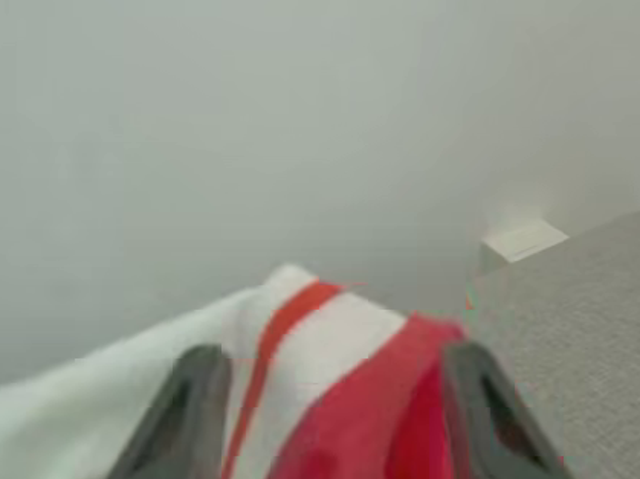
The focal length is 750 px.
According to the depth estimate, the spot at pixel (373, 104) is 54.1 cm from the camera.
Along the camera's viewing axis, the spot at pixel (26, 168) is 43.1 cm out.
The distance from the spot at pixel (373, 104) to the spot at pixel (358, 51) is 4.5 cm.
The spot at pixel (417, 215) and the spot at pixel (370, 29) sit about 17.3 cm from each other.
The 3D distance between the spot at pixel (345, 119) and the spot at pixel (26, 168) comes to 21.6 cm.
